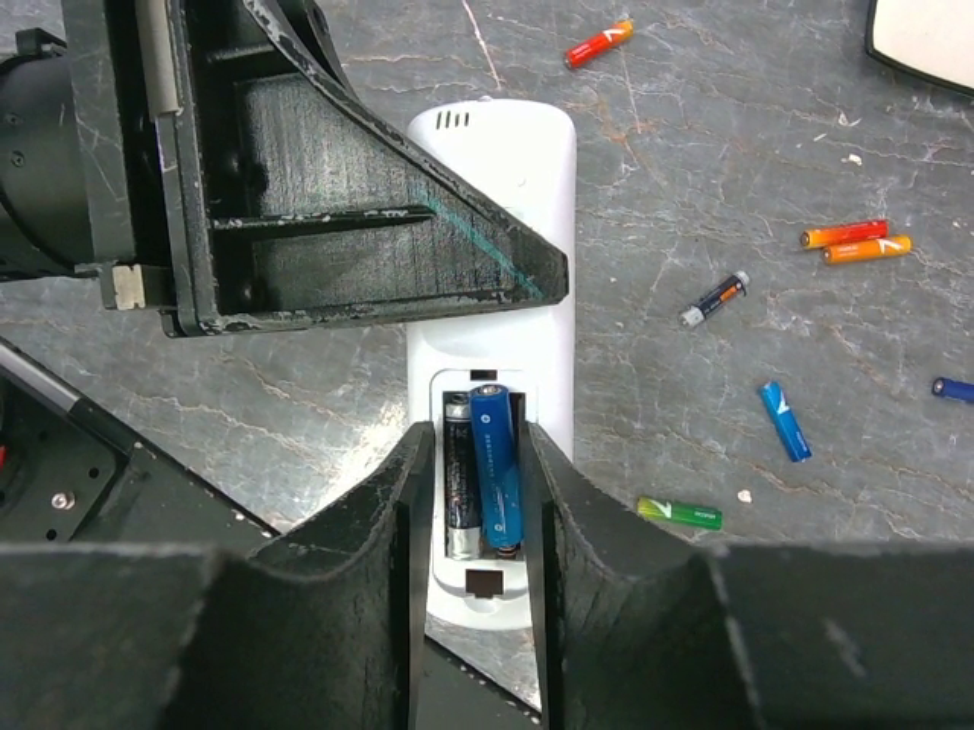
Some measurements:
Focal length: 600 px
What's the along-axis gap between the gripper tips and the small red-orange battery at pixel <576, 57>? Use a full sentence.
The remaining forward travel before the fingers are even with the small red-orange battery at pixel <576, 57> is 0.285 meters.

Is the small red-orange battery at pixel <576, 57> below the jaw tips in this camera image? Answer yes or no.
No.

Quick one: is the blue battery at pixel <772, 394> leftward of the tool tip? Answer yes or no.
no

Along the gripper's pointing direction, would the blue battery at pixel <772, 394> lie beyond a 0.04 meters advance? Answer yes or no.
yes

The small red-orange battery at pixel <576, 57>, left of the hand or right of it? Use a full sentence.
Relative to the gripper, the small red-orange battery at pixel <576, 57> is on the right.

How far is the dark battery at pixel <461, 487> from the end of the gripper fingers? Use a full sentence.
From the fingertips, the distance to the dark battery at pixel <461, 487> comes to 0.014 meters.

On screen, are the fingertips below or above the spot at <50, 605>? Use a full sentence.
In the picture, the fingertips are above the spot at <50, 605>.

